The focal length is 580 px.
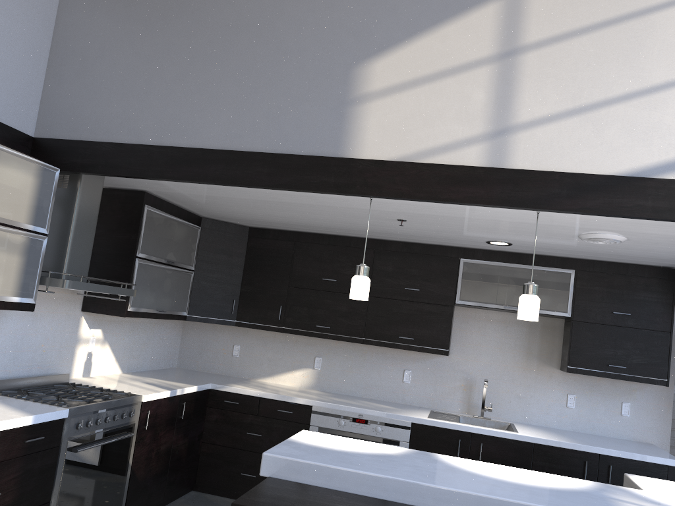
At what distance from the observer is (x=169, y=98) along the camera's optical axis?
3.39 metres

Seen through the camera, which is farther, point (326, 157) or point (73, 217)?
point (73, 217)

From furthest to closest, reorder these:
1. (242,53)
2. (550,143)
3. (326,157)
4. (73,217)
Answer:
(73,217)
(242,53)
(326,157)
(550,143)

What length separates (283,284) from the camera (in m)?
5.19

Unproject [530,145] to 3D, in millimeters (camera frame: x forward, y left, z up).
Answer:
(2912, -961, 582)

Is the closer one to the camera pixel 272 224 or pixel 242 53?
pixel 242 53

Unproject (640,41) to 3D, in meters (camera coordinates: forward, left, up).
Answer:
(2.86, -1.48, 1.08)

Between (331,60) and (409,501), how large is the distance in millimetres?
2259

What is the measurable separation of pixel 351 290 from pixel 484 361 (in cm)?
242

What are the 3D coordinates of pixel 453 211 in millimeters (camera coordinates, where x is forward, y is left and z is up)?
(3539, -700, 308)

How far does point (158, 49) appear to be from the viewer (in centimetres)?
344

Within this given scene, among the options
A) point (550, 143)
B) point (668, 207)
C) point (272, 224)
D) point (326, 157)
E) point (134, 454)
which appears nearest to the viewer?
point (668, 207)

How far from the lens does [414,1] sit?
3139 mm

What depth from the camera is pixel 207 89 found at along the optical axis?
11.0ft

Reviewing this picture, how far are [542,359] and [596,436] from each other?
0.72 meters

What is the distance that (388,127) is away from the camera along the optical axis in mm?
3082

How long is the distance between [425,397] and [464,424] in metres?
0.74

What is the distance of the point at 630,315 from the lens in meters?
4.55

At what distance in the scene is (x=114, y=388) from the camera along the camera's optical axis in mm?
3978

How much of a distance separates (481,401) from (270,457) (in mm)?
3043

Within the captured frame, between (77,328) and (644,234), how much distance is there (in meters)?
3.80

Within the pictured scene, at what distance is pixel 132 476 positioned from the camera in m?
3.84

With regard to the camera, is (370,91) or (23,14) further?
(23,14)
